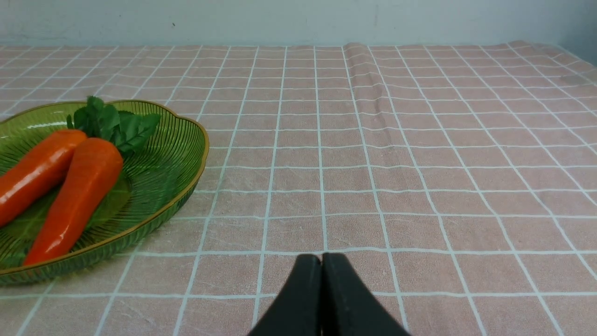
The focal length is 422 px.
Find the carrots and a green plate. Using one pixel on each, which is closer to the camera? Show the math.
Carrots: pixel (35, 172), depth ≈ 33.3 cm
Green plate: pixel (177, 158), depth ≈ 40.0 cm
Compare the depths: 33.3 < 40.0
Closer to the camera: carrots
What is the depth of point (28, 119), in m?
0.412
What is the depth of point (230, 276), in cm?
29.0
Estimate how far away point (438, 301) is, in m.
0.277
